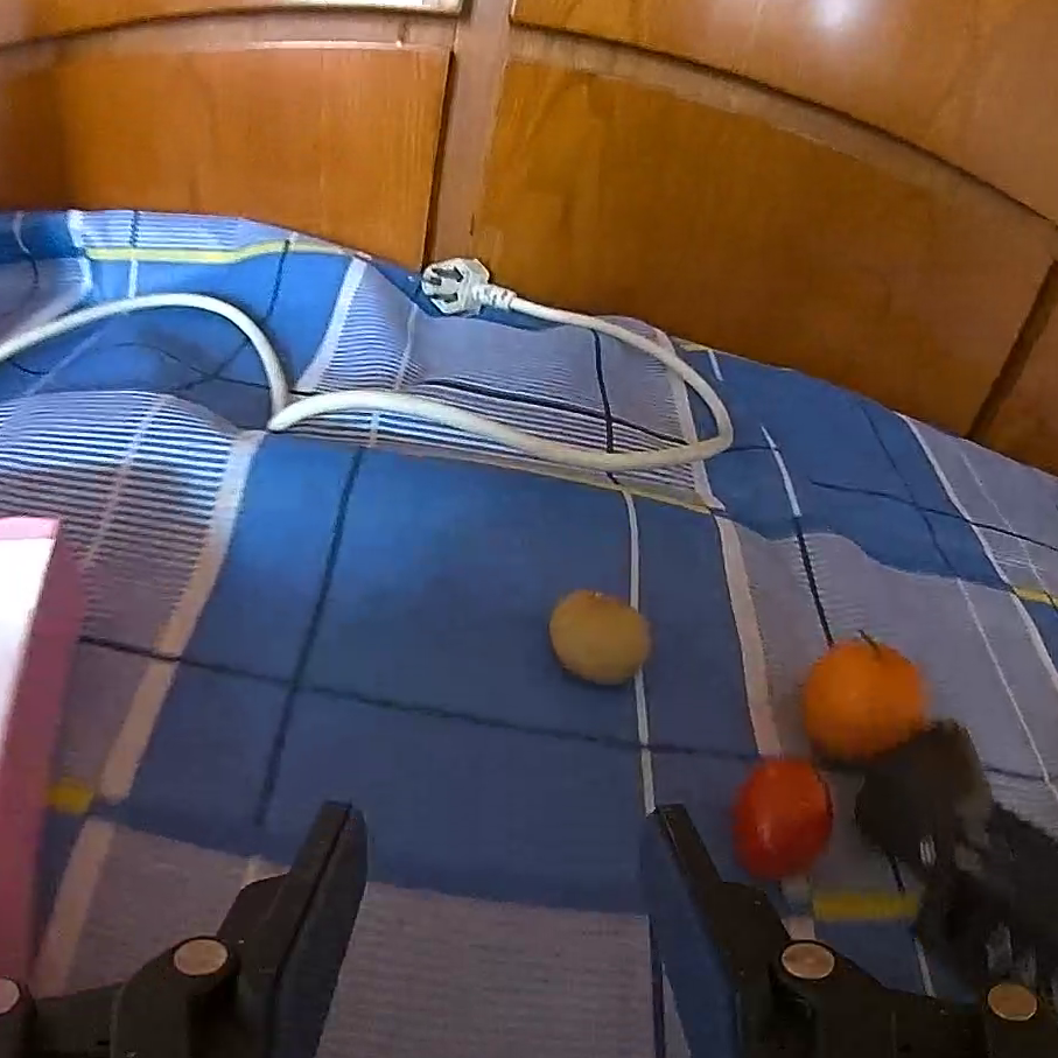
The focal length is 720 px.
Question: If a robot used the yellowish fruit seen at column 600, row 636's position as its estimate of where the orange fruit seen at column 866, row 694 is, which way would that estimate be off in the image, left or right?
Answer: left

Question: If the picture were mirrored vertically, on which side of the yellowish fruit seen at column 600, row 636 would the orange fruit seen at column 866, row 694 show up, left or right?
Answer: right

